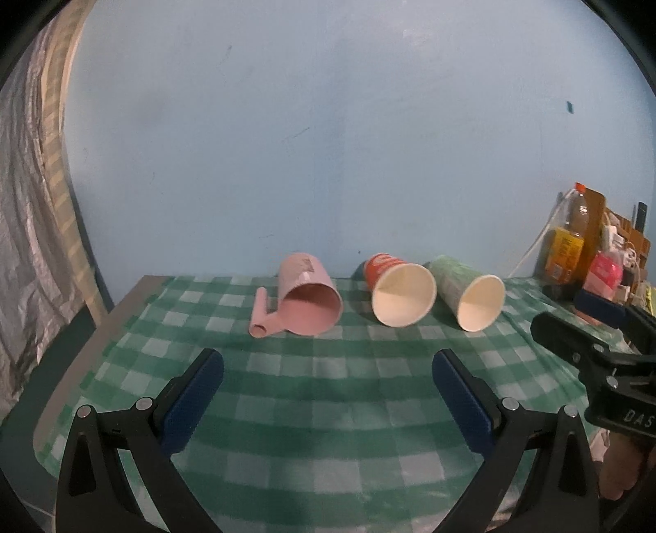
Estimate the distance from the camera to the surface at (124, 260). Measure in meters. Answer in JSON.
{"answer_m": 0.374}
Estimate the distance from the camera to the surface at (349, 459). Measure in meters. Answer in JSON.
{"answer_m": 0.161}
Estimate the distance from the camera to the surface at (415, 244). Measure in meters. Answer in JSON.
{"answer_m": 0.416}
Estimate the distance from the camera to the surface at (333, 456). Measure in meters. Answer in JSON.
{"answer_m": 0.163}
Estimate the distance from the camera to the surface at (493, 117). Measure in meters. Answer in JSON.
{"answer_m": 0.309}
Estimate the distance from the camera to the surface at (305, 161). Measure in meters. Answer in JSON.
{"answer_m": 0.339}
